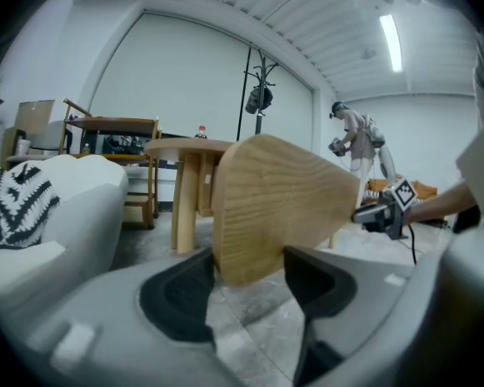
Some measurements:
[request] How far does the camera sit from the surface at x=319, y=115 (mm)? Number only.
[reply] 2074
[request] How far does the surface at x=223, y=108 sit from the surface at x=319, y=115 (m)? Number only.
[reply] 2.083
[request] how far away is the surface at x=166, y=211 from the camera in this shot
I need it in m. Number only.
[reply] 1.076
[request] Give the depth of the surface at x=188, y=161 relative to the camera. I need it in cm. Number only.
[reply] 22.1
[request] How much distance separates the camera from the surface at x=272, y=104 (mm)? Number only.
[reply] 1628
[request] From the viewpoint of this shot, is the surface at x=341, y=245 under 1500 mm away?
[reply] Yes
